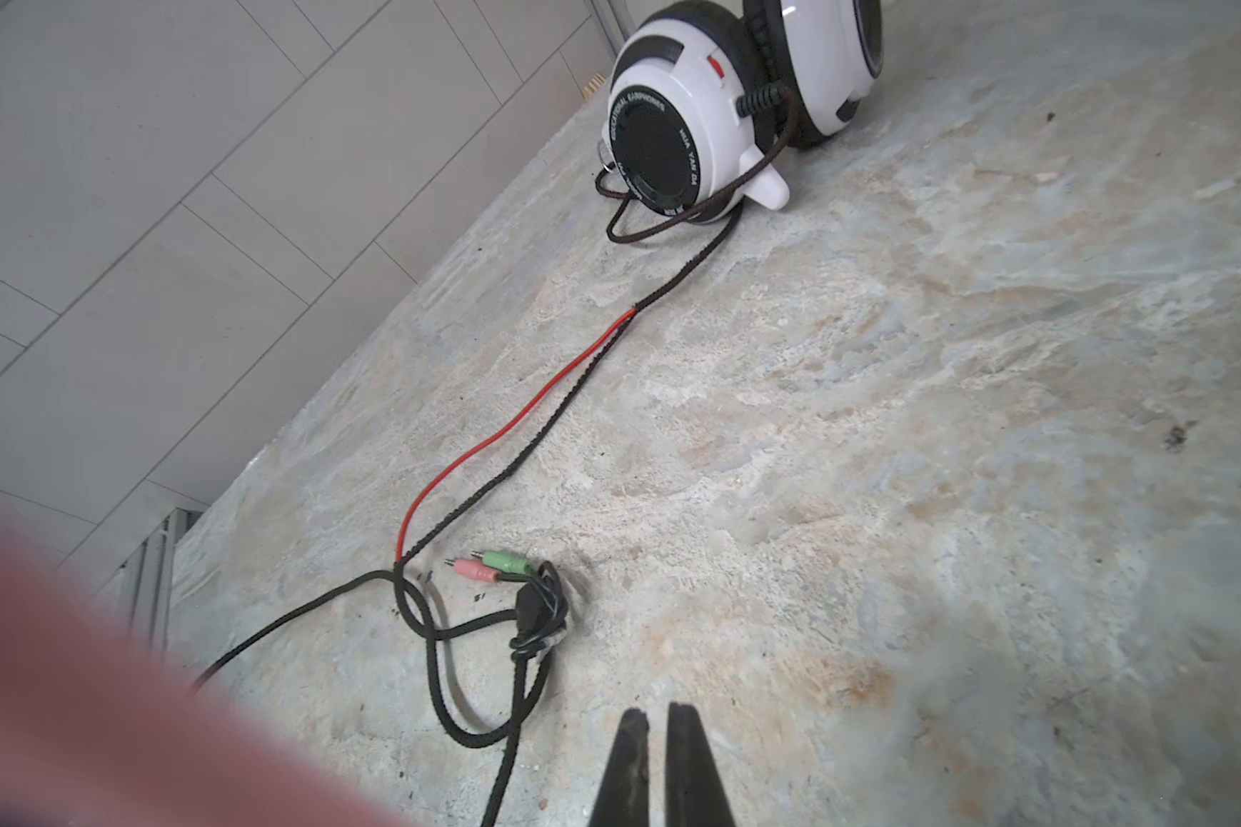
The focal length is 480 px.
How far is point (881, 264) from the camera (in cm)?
22.8
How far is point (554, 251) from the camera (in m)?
0.405
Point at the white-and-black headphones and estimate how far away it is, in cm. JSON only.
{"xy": [707, 69], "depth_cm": 23.9}
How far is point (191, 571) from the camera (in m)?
0.436
